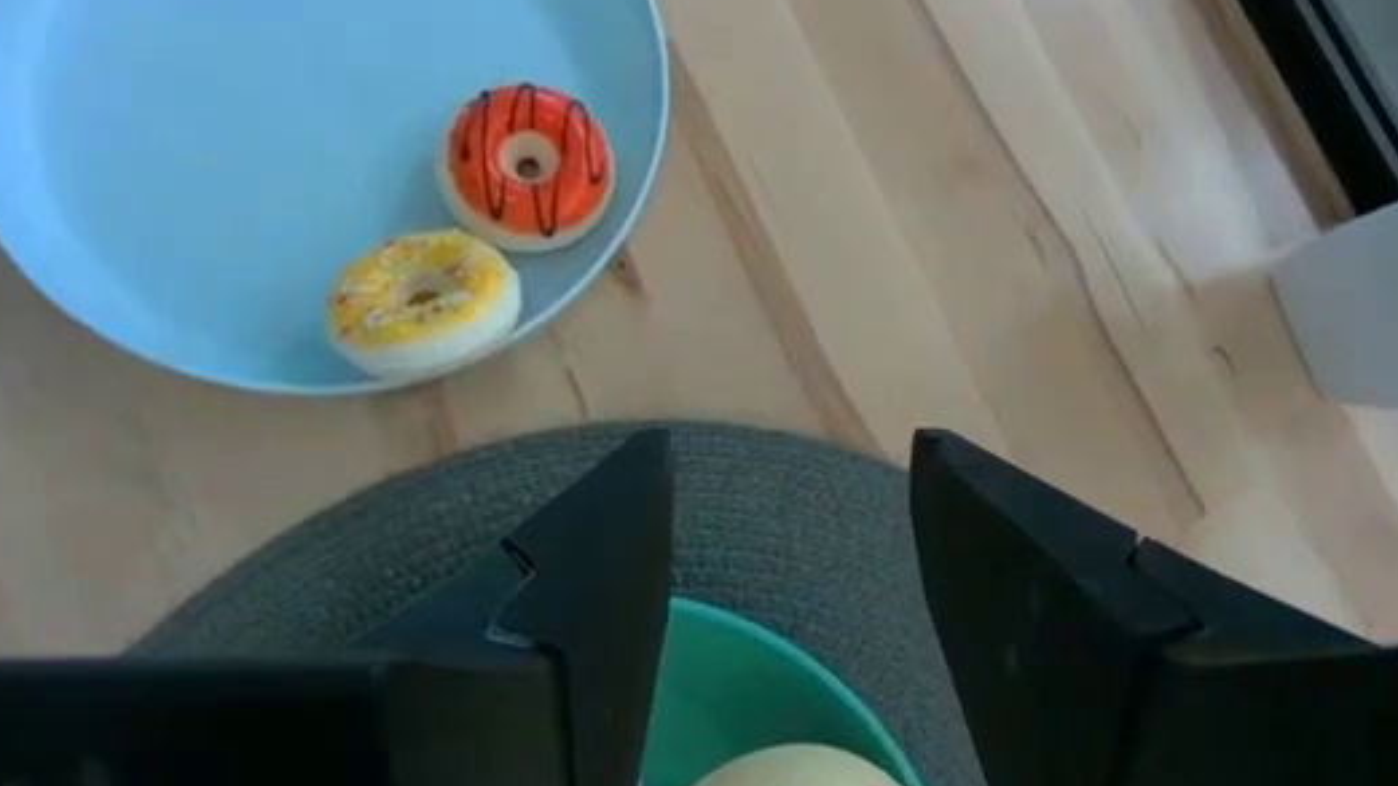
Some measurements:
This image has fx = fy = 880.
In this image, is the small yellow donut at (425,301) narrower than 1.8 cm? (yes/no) No.
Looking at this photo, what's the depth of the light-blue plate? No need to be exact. 26 cm.
